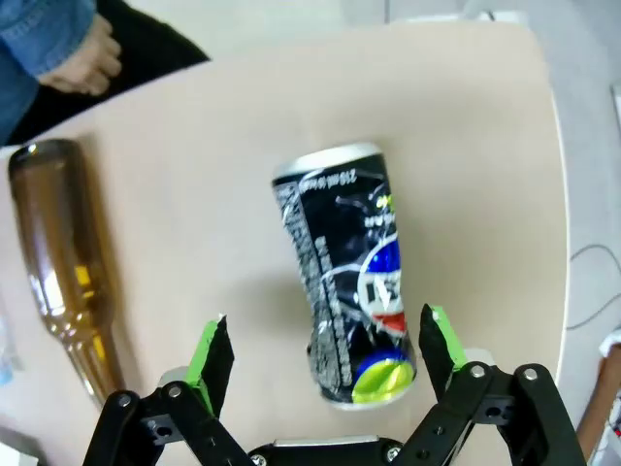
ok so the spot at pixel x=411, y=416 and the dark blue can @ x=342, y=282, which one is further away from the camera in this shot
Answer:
spot at pixel x=411, y=416
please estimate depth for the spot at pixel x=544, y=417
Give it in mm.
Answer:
69
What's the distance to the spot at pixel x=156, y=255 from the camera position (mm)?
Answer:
220
